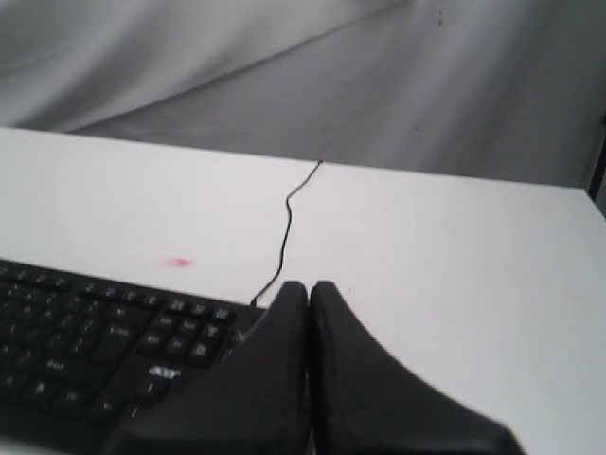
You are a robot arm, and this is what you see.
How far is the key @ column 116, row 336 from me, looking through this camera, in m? 0.343 m
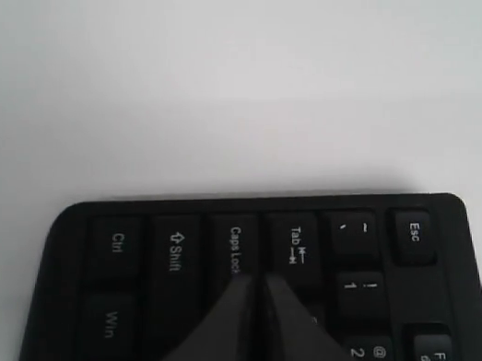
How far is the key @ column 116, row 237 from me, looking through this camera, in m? 0.144 m
